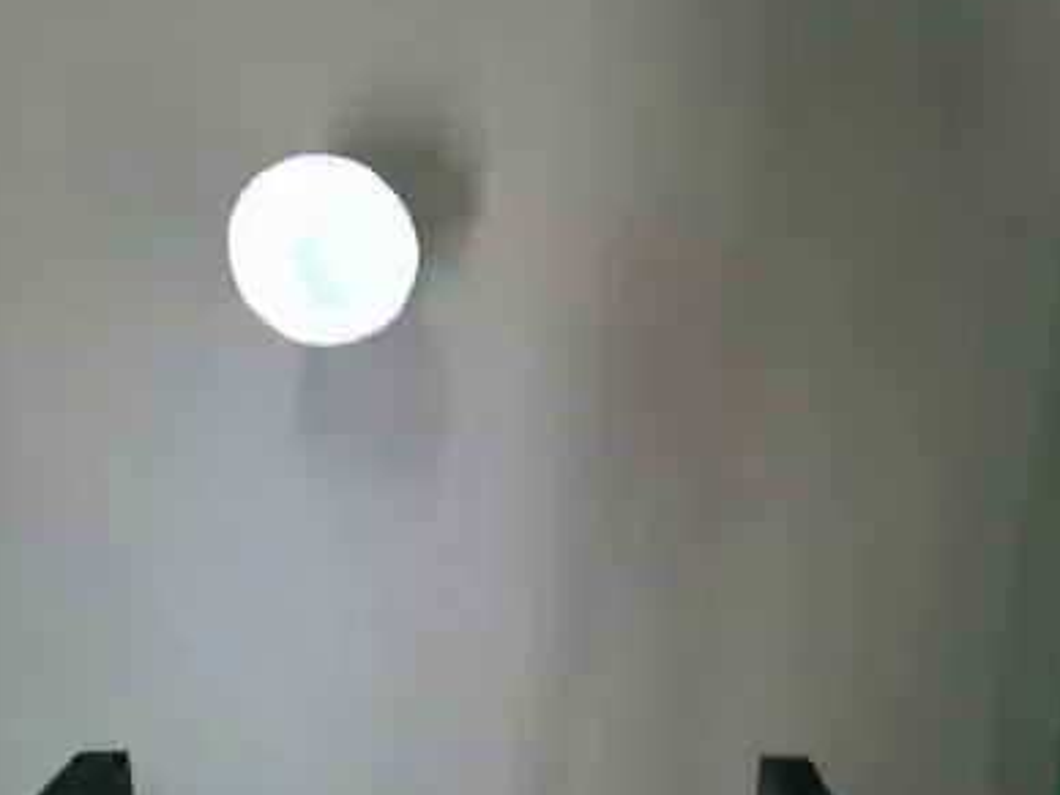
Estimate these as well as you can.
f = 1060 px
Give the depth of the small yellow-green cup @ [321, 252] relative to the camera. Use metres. 0.423m.
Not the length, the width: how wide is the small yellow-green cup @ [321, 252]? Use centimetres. I'd estimate 7.7cm.
